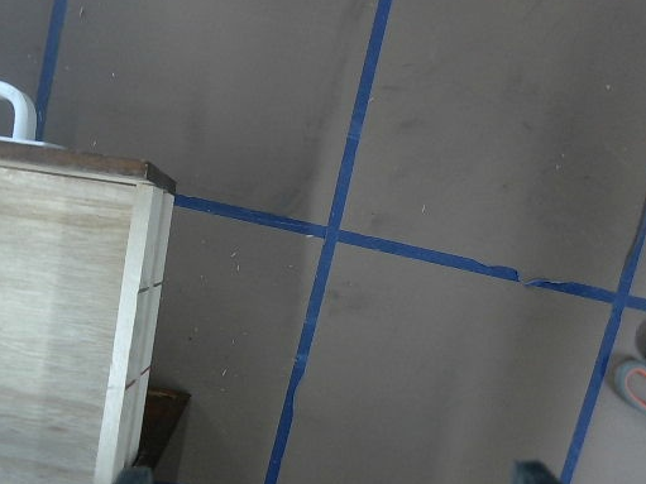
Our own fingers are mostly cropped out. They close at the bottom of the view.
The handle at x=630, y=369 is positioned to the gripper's right.
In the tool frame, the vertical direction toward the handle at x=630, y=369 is down.
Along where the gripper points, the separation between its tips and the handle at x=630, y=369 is 12.1 in.
